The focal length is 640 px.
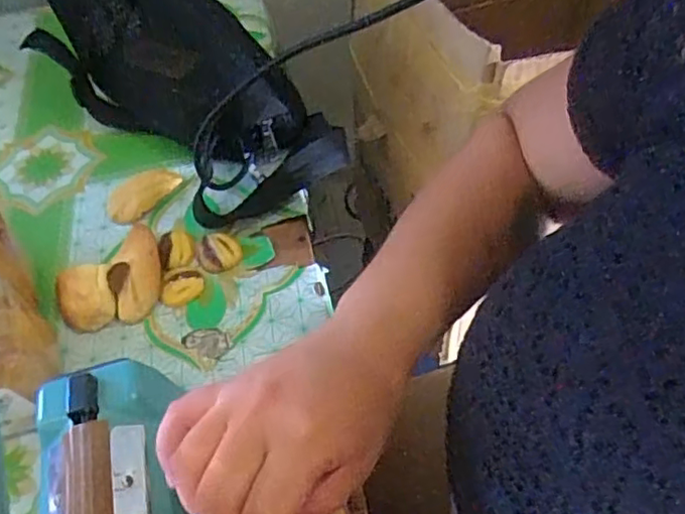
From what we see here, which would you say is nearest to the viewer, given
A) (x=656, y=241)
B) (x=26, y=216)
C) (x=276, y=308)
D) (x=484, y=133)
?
(x=656, y=241)

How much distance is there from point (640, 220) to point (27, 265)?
43.2cm

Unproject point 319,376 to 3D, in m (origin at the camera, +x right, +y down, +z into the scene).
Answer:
(-0.010, 0.050, 0.268)

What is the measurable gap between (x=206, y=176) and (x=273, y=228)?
0.230 ft

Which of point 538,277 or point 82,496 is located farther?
point 82,496

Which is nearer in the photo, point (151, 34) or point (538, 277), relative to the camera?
point (538, 277)

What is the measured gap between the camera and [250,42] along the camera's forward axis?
23.89 inches

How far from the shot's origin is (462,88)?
50.2cm

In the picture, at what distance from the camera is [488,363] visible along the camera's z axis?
0.26m

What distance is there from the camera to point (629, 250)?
0.743ft

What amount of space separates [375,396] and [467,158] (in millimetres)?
181

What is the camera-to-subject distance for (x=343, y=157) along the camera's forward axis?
0.55 meters

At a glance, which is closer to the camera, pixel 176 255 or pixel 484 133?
pixel 484 133

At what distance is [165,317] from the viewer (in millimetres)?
484

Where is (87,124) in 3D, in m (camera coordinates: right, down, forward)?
(-0.244, -0.127, 0.610)

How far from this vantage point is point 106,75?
2.017ft

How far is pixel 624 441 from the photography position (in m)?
0.20

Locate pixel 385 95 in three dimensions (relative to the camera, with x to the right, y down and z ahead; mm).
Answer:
(43, -161, 635)

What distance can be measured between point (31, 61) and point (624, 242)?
652mm

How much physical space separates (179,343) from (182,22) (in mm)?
308

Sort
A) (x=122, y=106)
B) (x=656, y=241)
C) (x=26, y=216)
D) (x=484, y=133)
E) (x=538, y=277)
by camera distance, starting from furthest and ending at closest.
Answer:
(x=122, y=106), (x=26, y=216), (x=484, y=133), (x=538, y=277), (x=656, y=241)

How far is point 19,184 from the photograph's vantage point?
58.0 centimetres

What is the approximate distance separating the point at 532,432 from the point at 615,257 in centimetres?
7.0
